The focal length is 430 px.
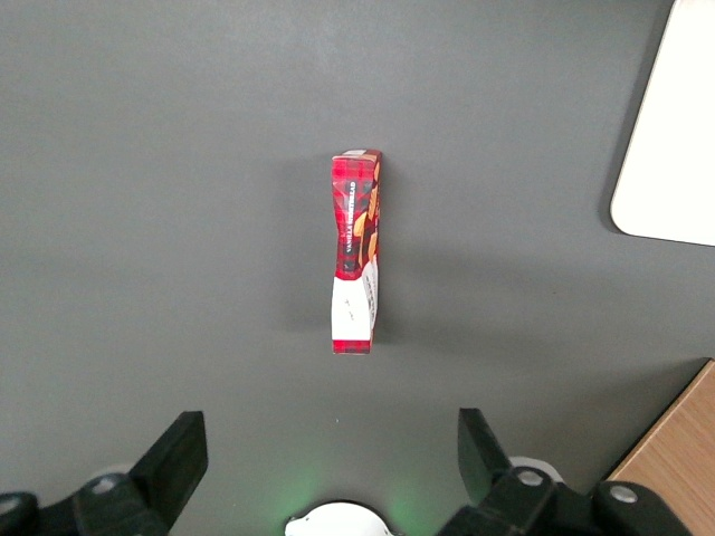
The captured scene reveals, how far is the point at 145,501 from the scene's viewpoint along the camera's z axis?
10.9 cm

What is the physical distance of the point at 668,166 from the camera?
487mm

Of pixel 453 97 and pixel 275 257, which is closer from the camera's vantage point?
pixel 453 97

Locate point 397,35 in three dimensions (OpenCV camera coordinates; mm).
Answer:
(40, -261, 471)

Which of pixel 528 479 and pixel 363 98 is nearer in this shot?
pixel 528 479

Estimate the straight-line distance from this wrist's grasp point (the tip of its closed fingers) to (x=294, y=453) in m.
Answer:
0.538

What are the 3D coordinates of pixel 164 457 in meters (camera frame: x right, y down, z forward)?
(-0.054, 0.050, 0.118)

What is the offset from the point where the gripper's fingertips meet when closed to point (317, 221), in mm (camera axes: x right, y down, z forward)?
(-41, -117, 376)

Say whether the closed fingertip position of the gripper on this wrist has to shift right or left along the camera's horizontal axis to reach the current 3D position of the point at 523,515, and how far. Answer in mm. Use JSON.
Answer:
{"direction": "right", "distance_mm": 46}

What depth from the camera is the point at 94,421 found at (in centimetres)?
65.6

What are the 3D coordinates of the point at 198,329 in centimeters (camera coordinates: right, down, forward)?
(-22.4, 7.7, 59.6)

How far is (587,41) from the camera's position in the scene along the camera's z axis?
460mm

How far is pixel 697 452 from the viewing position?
0.506 metres

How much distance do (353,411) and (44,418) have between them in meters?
0.477

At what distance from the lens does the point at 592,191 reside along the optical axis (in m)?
0.504

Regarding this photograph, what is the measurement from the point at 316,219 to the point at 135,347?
0.324m

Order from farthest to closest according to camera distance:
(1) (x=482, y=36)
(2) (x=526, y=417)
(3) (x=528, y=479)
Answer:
1. (2) (x=526, y=417)
2. (1) (x=482, y=36)
3. (3) (x=528, y=479)

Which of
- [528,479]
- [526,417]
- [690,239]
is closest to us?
[528,479]

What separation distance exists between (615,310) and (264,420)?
50.0 centimetres

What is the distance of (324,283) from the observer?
56.2cm

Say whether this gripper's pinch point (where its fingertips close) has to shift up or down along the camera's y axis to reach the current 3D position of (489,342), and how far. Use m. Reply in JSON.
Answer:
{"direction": "down", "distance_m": 0.038}

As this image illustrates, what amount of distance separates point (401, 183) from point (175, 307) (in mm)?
345

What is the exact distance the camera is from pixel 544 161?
49.9 centimetres

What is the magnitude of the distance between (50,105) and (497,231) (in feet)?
1.837

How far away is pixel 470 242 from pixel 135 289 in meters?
0.447

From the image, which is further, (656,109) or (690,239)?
(690,239)

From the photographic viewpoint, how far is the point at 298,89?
49.5 cm
